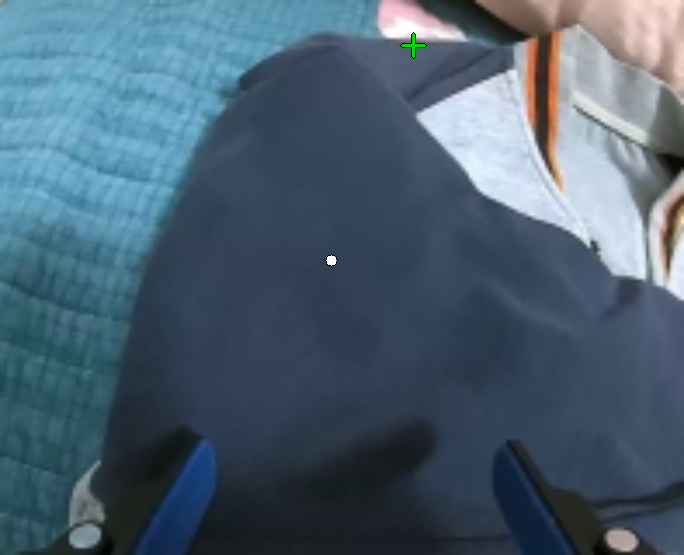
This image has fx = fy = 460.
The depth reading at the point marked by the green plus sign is 216 millimeters.
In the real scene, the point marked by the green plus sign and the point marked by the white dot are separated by 139 millimeters, point to point.
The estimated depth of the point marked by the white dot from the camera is 149 millimeters.
